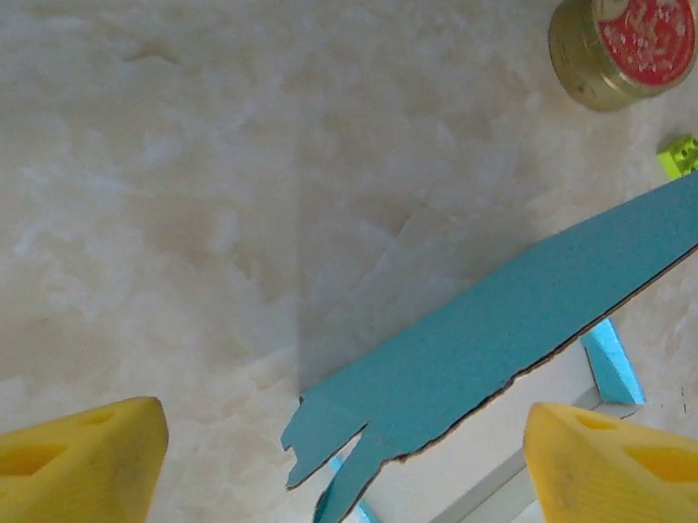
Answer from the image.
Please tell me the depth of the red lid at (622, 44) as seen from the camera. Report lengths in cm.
28.6 centimeters

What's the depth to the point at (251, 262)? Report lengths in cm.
24.7 centimeters

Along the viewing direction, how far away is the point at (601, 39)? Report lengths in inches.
11.1 inches

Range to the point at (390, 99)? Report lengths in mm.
277 millimeters

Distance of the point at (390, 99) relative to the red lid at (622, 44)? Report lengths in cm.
16.3 centimeters

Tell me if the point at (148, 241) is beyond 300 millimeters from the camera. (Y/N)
N

